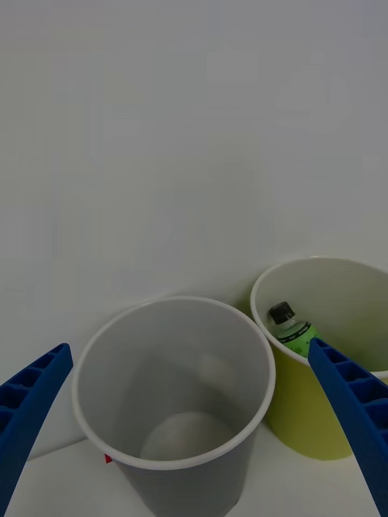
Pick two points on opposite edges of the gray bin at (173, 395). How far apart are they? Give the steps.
Actual span ≈ 19.1 cm
Edges: (74, 373), (256, 431)
Span in pixels = √((256 - 74)² + (431 - 373)²) = 191 px
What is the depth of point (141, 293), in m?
0.405
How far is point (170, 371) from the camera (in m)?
0.470
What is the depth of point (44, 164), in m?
0.297
